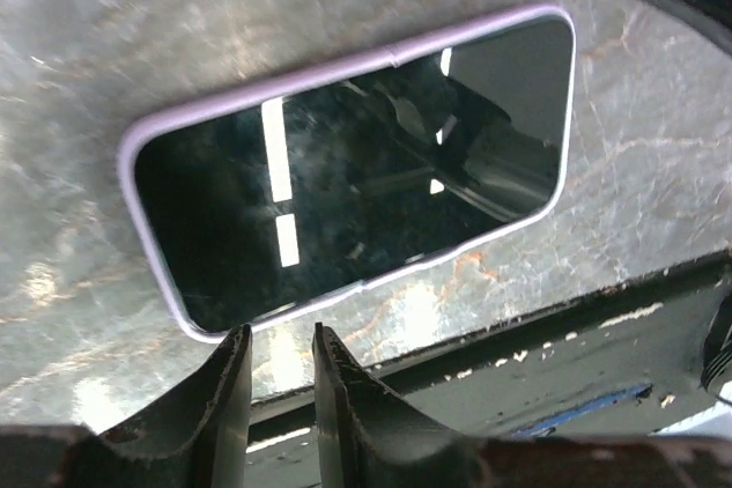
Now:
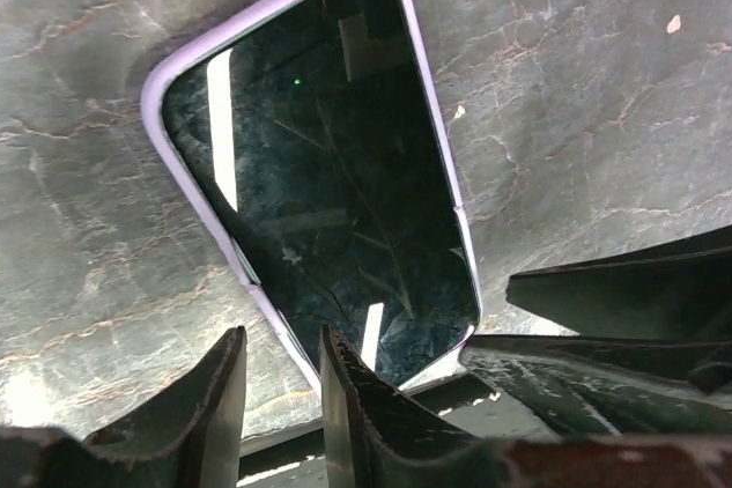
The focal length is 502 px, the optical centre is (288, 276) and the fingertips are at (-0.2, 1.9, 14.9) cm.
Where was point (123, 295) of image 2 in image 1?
[99, 255]
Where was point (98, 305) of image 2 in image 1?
[76, 266]
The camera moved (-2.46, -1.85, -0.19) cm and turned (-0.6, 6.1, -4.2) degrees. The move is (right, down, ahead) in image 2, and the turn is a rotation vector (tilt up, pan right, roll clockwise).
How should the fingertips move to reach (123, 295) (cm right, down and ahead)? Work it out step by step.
Match in image 1: (99, 255)
Lens distortion: small
With the camera's turn undone = (99, 255) rotated by (0.6, -6.1, 4.2) degrees = (37, 232)
Shift in x = 37 - 123 = -86 px
Pixels from centre = 37 - 288 = -251 px
Depth = (focal length * move right - pixels from centre * move ahead) / shift = (502 * (-2.46) - (-251) * (-0.19)) / (-86) = (-1234.92 - 47.69) / (-86) = -1282.61 / (-86) = 14.9 cm
Right of the camera = (x - centre x) * depth / focal length = (123 - 288) * 14.9 / 502 = -4.9 cm
Down from the camera = (y - centre y) * depth / focal length = (295 - 276) * 14.9 / 502 = 0.6 cm
From the fingertips = (right, down, depth) - fingertips = (-4.9, 0.6, 14.9) - (-0.2, 1.9, 14.9) = (-4.7, -1.3, 0.0) cm
Would closing now pinch that exact spot? maybe
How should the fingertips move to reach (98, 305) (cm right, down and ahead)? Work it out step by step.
Match in image 1: (76, 266)
Lens distortion: small
With the camera's turn undone = (76, 266) rotated by (0.6, -6.1, 4.2) degrees = (11, 242)
Shift in x = 11 - 98 = -87 px
Pixels from centre = 11 - 288 = -277 px
Depth = (focal length * move right - pixels from centre * move ahead) / shift = (502 * (-2.46) - (-277) * (-0.19)) / (-87) = (-1234.92 - 52.63) / (-87) = -1287.55 / (-87) = 14.8 cm
Right of the camera = (x - centre x) * depth / focal length = (98 - 288) * 14.8 / 502 = -5.6 cm
Down from the camera = (y - centre y) * depth / focal length = (305 - 276) * 14.8 / 502 = 0.9 cm
From the fingertips = (right, down, depth) - fingertips = (-5.6, 0.9, 14.8) - (-0.2, 1.9, 14.9) = (-5.4, -1.0, -0.1) cm
Would closing now pinch that exact spot? no
